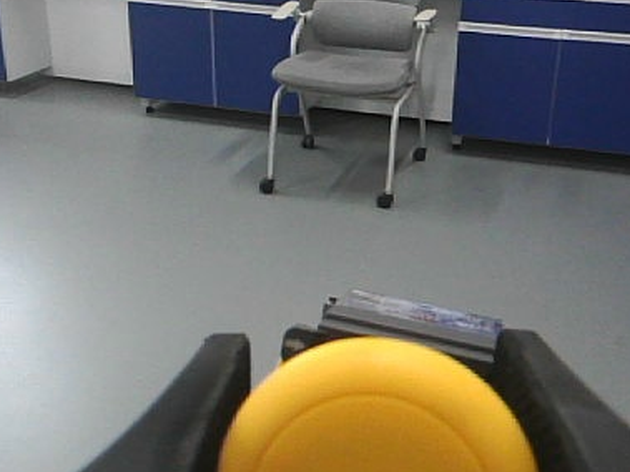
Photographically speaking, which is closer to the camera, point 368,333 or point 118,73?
point 368,333

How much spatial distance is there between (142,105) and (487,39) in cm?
171.1

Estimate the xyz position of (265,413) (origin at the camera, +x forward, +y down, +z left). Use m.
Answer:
(0.102, 0.021, 0.006)

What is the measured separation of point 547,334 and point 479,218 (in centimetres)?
72.3

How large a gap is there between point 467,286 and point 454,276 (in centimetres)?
7.1

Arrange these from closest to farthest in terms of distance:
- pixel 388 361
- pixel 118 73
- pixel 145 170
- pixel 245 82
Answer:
pixel 388 361 → pixel 145 170 → pixel 245 82 → pixel 118 73

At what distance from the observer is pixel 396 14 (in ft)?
9.905

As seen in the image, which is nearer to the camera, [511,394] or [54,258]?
[511,394]

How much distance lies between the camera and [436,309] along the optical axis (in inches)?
7.53

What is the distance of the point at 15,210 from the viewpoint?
280.6cm

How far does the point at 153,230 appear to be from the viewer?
2.664 m

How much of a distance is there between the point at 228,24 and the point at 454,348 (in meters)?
3.409

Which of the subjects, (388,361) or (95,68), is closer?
(388,361)

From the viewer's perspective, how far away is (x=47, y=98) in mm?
4010

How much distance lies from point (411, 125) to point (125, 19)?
1426 mm

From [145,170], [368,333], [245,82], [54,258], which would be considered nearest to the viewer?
[368,333]

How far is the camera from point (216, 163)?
3.210 m

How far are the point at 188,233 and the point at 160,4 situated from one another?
1.319 meters

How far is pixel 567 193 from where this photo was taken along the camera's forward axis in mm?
2940

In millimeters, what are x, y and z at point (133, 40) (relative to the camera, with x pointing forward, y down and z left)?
(3610, -852, 785)

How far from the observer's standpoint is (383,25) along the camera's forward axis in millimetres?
3036

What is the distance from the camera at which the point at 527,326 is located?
6.976 ft

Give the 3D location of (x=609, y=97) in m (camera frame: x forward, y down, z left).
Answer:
(3.058, -0.529, -1.122)
